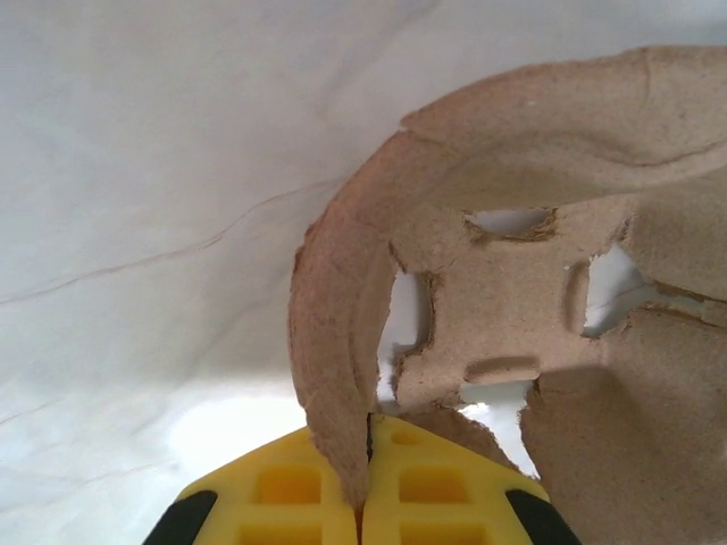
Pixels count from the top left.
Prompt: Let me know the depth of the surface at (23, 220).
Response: 99 mm

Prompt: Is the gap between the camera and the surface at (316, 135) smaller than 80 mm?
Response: nope

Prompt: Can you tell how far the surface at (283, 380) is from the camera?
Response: 114 mm

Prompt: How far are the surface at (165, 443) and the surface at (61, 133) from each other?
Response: 78 mm

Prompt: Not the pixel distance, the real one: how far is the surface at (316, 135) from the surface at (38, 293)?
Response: 75 mm

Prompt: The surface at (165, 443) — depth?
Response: 115 mm

